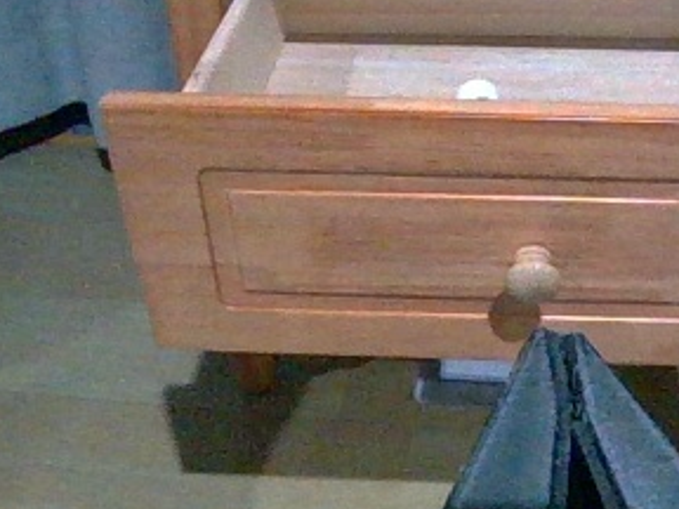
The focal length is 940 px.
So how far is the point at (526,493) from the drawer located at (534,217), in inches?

13.8

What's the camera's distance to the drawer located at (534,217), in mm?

417

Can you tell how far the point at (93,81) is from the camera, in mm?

1026

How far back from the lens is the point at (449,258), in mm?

438

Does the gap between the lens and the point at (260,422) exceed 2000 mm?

Nope.

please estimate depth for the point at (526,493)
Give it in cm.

7.4

